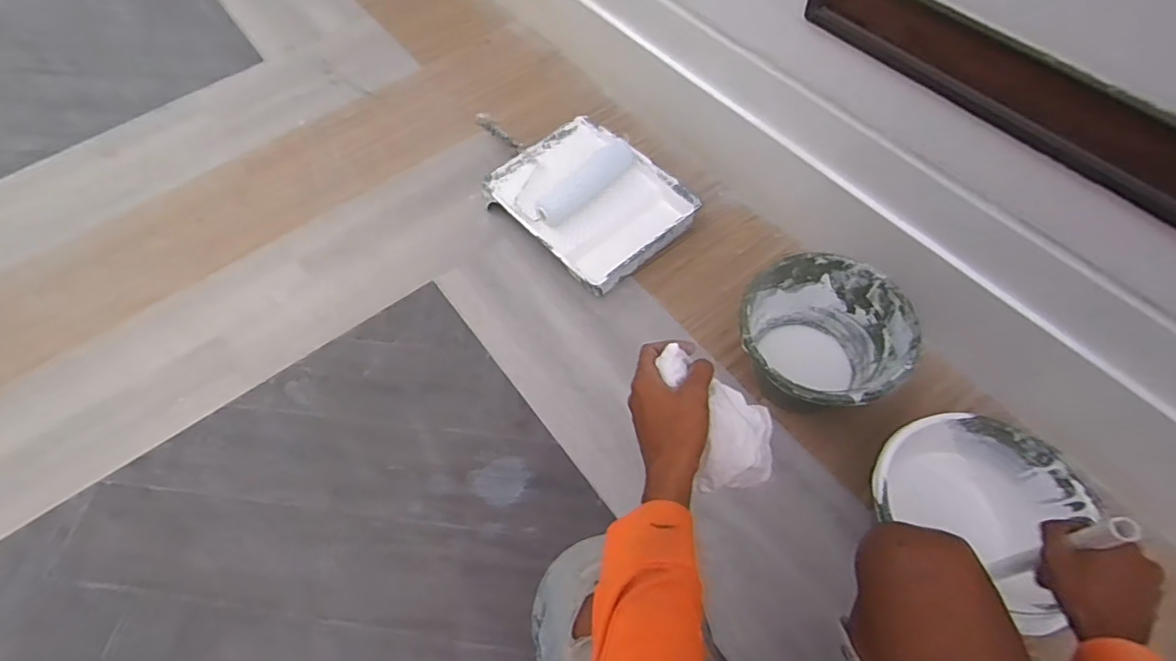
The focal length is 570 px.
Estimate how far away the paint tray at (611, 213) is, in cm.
116.2
